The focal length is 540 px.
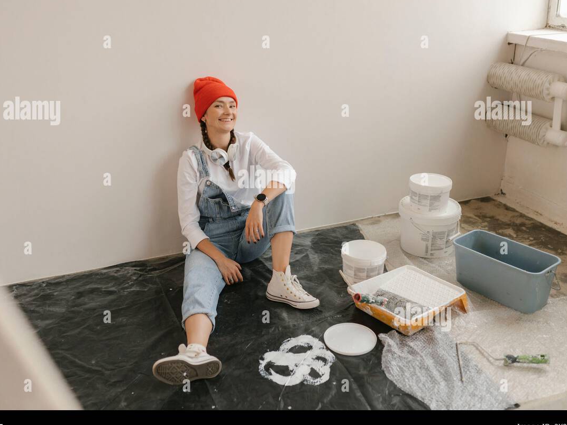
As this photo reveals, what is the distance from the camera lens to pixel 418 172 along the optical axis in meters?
2.71

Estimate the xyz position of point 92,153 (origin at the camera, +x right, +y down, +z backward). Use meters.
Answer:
(-0.75, -0.23, -2.12)

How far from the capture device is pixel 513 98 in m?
2.70

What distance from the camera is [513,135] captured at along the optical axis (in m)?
2.64

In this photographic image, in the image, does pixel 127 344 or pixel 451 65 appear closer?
pixel 127 344

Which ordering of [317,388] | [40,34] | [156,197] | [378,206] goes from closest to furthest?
[317,388]
[40,34]
[156,197]
[378,206]

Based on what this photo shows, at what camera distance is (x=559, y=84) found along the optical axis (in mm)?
2349

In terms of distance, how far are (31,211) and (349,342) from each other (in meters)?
1.32

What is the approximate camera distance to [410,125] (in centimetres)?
261

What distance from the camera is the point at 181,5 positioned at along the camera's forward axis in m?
2.05

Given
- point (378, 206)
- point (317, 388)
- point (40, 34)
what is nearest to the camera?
point (317, 388)

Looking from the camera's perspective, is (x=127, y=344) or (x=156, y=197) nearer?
(x=127, y=344)

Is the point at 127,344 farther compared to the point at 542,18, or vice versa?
the point at 542,18

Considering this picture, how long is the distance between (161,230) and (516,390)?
1.48 metres

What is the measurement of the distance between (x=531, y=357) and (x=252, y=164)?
122cm

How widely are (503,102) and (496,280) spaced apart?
3.80ft

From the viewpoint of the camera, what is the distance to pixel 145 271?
7.38 ft

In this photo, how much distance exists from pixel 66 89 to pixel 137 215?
584mm

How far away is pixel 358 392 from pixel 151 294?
91cm

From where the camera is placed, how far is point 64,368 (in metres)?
1.69

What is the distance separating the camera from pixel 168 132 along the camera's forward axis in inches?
86.6

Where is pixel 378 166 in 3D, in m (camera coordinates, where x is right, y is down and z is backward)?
(0.46, -0.22, -2.62)

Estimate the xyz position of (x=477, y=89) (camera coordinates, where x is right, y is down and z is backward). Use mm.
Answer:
(948, -604, -2679)
